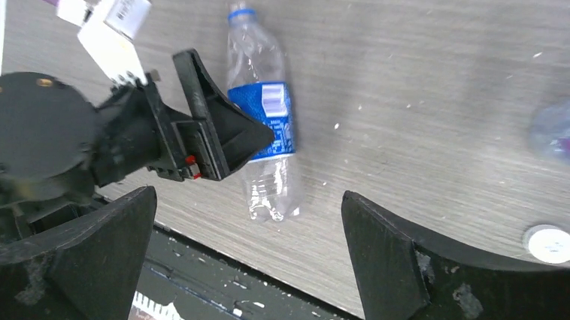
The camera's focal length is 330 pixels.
The white cap at (547,239), compared to the bottle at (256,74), appears on the right side in the image.
In this shot, the vertical image direction of the bottle with respect to the white cap at (547,239) is up.
